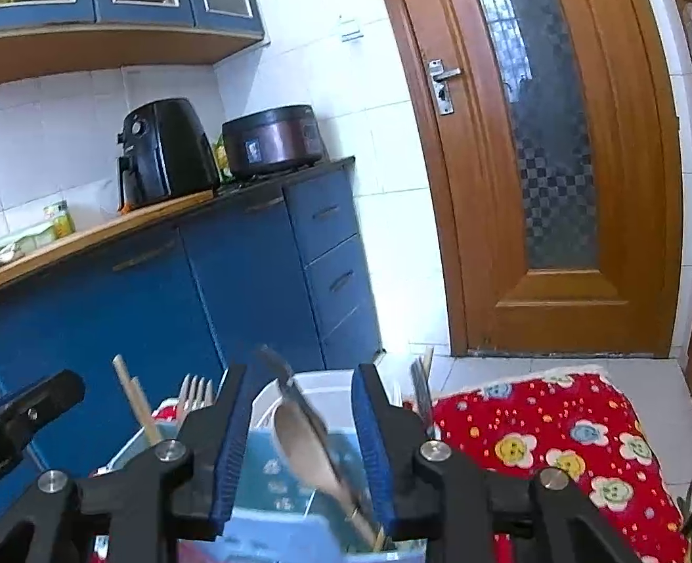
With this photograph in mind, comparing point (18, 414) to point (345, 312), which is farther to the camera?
point (345, 312)

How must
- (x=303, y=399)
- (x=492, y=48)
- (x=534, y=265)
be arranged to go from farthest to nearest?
(x=534, y=265) → (x=492, y=48) → (x=303, y=399)

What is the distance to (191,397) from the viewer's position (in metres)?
0.235

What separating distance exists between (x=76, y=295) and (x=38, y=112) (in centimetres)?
74.1

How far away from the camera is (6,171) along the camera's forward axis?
2.564 feet

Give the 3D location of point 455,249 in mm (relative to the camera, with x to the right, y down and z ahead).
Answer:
(380, -106, 1351)

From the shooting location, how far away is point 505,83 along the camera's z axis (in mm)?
1065

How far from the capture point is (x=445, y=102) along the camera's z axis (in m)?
1.167

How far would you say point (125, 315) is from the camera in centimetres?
65.5

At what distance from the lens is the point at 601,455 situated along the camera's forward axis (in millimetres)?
278

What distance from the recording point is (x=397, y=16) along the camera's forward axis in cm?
110.0

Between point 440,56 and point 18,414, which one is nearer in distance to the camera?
point 18,414

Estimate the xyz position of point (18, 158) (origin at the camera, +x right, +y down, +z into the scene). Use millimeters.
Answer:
(-904, -346, 809)

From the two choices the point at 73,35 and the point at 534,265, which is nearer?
the point at 73,35

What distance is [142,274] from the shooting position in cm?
68.8

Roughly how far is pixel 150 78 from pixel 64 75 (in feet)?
1.160

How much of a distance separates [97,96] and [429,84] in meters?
1.079

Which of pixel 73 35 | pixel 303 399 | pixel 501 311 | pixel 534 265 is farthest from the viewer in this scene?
pixel 501 311

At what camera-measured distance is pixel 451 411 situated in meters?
0.385

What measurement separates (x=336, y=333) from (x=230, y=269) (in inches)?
20.49

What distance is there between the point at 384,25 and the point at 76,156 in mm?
1074

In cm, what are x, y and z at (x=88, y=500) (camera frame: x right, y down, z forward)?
(-5.2, 4.7, 6.2)

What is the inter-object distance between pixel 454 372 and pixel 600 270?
0.635 metres
